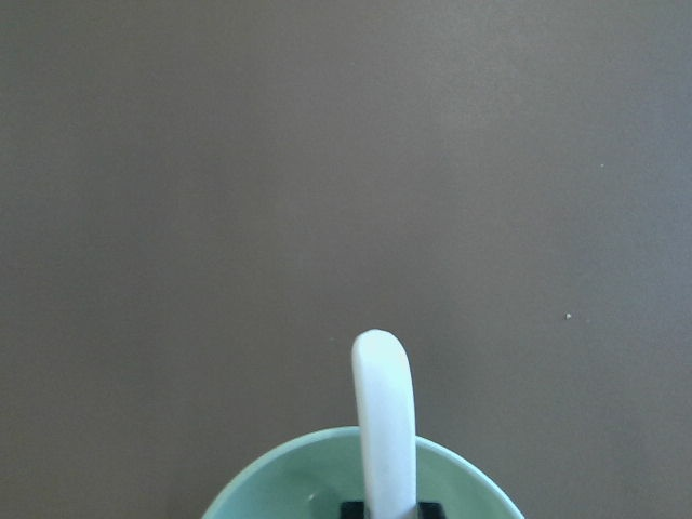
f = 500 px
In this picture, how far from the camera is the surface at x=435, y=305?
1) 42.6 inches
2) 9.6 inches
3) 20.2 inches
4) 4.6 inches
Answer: 2)
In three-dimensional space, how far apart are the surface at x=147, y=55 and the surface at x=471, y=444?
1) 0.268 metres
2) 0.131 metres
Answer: 1)
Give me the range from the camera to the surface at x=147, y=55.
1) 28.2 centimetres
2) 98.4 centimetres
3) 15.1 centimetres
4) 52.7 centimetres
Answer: 1)
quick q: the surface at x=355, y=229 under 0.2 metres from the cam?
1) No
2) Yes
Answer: 1)
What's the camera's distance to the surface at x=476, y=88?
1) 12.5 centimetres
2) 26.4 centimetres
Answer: 2)
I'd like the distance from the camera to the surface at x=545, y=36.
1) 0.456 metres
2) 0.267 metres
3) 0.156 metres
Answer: 2)
